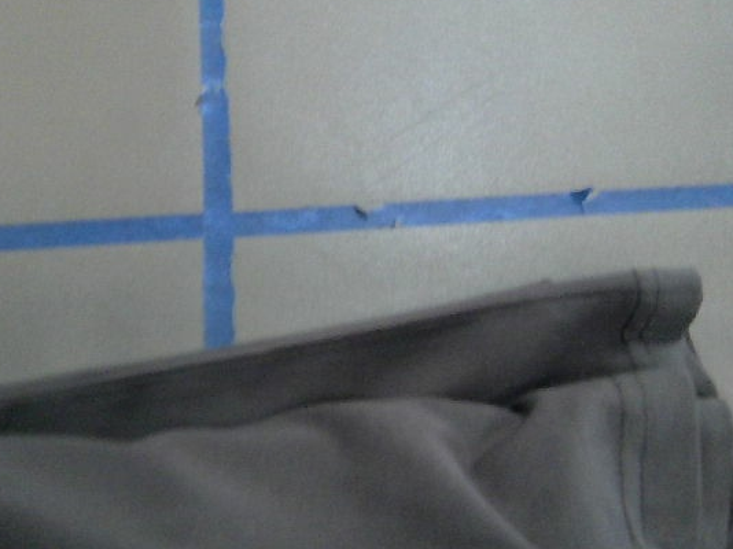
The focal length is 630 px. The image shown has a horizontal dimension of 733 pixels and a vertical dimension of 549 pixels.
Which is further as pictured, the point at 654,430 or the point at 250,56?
the point at 250,56

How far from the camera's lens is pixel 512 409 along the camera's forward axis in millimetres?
193

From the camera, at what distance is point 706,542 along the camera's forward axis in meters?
0.18

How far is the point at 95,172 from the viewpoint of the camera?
0.22 meters

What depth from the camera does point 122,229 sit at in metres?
0.21

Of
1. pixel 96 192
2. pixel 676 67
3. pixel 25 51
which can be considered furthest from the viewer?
pixel 676 67

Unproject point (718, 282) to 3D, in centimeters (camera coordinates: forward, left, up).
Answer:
(22.0, -12.1, -0.3)

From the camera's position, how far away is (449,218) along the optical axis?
223 millimetres

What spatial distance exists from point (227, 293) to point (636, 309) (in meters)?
0.13

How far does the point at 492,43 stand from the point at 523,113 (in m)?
0.04

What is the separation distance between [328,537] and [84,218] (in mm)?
130

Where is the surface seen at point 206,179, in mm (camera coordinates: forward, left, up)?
(222, 56, 33)

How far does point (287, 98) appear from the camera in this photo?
0.795ft

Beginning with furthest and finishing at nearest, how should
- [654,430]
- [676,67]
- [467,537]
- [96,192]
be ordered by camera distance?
[676,67] > [96,192] > [654,430] > [467,537]

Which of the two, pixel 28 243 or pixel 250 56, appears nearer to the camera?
pixel 28 243

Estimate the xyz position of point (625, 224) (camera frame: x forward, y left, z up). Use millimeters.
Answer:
(228, -92, 18)

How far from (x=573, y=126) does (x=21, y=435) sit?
21.6cm

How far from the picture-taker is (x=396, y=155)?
0.767 feet

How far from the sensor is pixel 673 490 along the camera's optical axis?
18.1 cm

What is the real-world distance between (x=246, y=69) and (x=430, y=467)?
0.17 meters

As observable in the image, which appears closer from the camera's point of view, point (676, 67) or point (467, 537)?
point (467, 537)

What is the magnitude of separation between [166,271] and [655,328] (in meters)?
0.16

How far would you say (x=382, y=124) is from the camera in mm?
240
